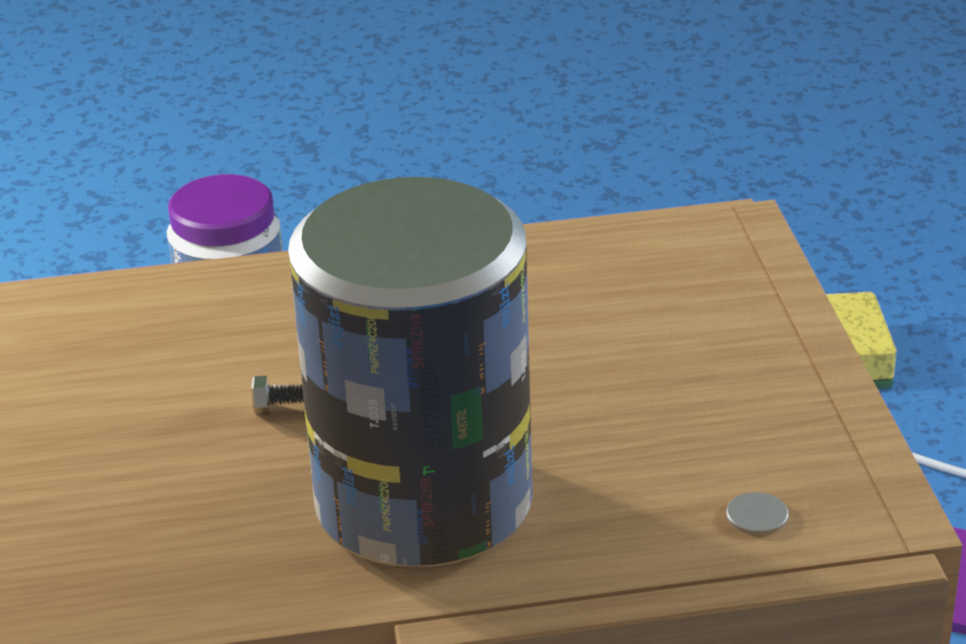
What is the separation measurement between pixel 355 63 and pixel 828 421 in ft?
2.921

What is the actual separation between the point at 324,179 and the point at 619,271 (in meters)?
0.629

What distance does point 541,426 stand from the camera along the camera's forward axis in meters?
0.733

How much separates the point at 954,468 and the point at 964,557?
0.077 meters

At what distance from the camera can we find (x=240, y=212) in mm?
1165

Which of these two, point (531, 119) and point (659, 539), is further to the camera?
point (531, 119)

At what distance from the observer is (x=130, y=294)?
0.813 meters

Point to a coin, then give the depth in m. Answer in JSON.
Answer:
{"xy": [757, 513], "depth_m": 0.685}

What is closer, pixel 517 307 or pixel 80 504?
pixel 517 307

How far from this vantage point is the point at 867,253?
1317 millimetres

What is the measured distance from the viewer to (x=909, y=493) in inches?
27.33

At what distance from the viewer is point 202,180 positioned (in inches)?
47.09

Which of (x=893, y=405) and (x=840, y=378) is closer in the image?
(x=840, y=378)

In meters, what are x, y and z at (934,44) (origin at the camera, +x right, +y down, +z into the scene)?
(0.343, -0.210, 1.554)

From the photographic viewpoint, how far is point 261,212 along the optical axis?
1.166m

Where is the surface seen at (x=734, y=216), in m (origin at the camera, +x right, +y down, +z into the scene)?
(0.104, -0.044, 0.847)

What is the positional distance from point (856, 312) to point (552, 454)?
20.98 inches

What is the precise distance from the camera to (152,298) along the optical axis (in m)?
0.810
